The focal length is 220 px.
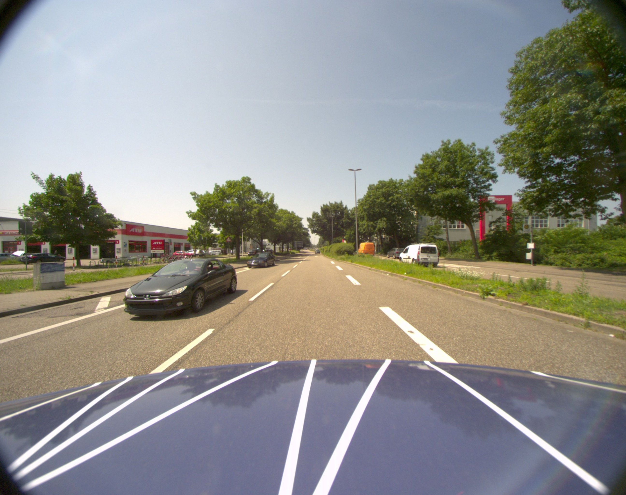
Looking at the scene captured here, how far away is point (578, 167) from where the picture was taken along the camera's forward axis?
1361cm

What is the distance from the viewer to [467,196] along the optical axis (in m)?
25.0

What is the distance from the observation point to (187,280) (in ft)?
19.6

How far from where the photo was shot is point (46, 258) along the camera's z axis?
3032 cm

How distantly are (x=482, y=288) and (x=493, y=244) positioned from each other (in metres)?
24.8

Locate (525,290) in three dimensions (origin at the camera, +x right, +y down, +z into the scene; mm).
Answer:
(5641, 1089, 5869)

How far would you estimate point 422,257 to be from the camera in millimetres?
15912

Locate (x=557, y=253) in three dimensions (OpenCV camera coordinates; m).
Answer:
(27.37, 0.38, 24.71)

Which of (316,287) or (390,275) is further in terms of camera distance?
(390,275)

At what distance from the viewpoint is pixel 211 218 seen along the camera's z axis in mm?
25163

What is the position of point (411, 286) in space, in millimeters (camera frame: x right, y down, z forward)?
(3990, 1496, 8981)

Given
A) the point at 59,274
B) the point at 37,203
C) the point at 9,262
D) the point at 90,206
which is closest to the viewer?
the point at 59,274

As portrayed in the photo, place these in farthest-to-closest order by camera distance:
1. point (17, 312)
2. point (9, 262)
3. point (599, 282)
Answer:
point (9, 262) → point (599, 282) → point (17, 312)

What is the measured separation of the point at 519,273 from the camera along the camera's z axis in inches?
593

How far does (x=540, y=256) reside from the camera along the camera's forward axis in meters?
24.6

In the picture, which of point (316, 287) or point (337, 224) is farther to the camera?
point (337, 224)

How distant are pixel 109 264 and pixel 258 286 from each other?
24.1 metres

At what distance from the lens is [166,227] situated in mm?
51442

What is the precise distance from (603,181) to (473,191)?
44.4 feet

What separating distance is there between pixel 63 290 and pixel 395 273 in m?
15.3

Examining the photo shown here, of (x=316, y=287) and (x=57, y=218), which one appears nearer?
(x=316, y=287)

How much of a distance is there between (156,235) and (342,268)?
48533mm

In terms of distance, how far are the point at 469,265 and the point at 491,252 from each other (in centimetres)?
814
